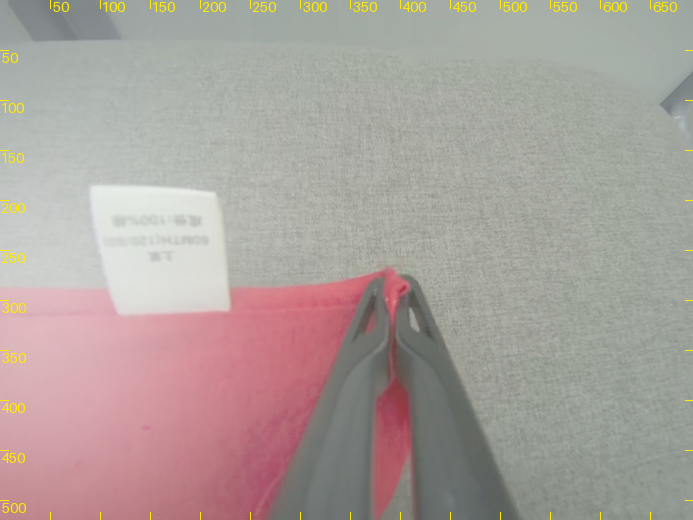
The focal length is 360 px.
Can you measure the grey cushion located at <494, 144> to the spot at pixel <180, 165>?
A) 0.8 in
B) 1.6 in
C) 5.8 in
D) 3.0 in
C)

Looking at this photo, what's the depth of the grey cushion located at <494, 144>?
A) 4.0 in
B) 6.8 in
B)

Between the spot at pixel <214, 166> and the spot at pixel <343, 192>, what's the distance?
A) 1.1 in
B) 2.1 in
B)

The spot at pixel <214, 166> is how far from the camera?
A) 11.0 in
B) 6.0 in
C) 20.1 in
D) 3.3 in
B)

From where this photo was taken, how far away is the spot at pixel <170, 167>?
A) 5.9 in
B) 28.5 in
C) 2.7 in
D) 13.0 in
A)

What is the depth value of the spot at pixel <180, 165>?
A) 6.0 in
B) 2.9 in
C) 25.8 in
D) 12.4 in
A)

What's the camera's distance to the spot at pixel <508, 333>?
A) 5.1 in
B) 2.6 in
A)

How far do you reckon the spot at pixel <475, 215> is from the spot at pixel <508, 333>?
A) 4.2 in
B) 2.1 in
B)

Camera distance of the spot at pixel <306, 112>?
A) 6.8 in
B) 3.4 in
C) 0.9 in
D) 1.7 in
A)

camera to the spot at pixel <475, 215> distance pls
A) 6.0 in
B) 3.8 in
A)

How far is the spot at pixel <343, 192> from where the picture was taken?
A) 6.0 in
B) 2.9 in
A)

